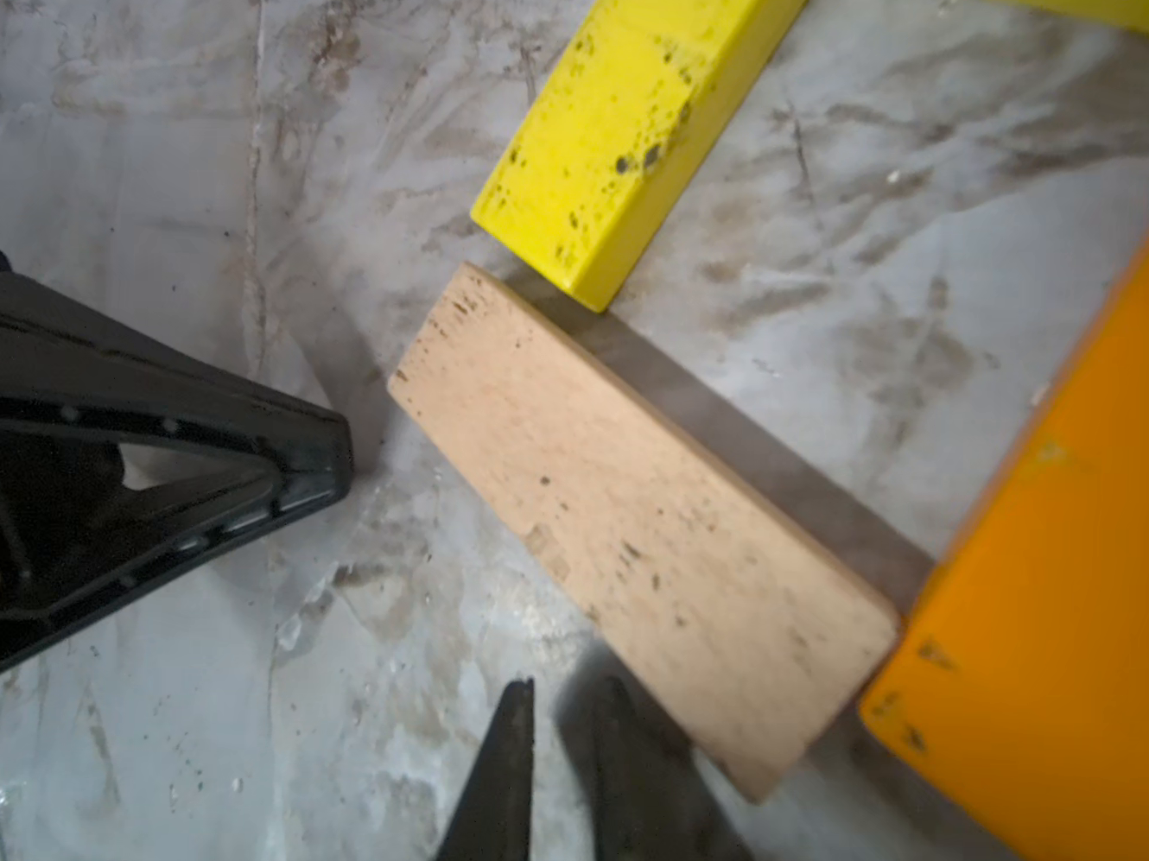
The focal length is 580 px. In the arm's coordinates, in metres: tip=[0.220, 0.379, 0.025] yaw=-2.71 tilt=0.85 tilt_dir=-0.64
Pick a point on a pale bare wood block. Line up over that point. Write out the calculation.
Pale bare wood block: at (728, 609)
Going straight down, the gripper lands at: (584, 704)
Error right in the image ~ 0.029 m
Error up in the image ~ 0.017 m
Image right, in the arm's axes = (cos(yaw), sin(yaw)) = (cos(-2.71), sin(-2.71)) = (-0.908, -0.418)
Image up, in the arm's axes = (-sin(yaw), cos(yaw)) = (0.418, -0.908)
Move = error right * image right + error up * image up = 0.029 * (-0.908, -0.418) + 0.017 * (0.418, -0.908) = (-0.019, -0.028) m
Target = tip + move = (0.220, 0.379) + (-0.019, -0.028) = (0.201, 0.351) m
Distance to move = sqrt((-0.019)**2 + (-0.028)**2) = 0.034 m
Lined up to begin with (within 0.02 m)? 0.034 >= 0.02, so no
